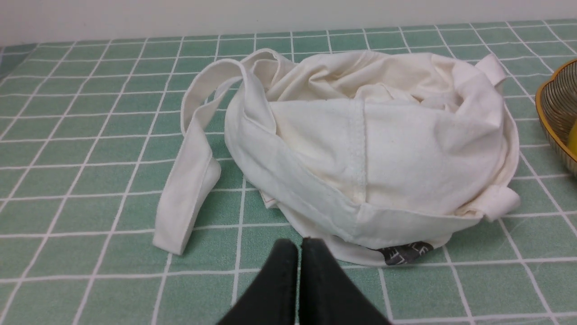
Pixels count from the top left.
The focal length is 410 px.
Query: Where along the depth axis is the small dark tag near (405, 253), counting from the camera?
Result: 26.6 centimetres.
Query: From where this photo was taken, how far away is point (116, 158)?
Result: 35.8 centimetres.
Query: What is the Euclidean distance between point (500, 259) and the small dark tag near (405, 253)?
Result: 6.8 centimetres.
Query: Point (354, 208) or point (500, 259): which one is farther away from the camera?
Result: Point (500, 259).
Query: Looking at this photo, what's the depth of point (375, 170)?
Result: 24.0 centimetres.
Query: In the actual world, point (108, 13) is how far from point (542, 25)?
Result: 55.5 centimetres.
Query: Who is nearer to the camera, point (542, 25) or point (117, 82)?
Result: Point (117, 82).
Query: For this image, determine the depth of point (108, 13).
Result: 50.5 centimetres.
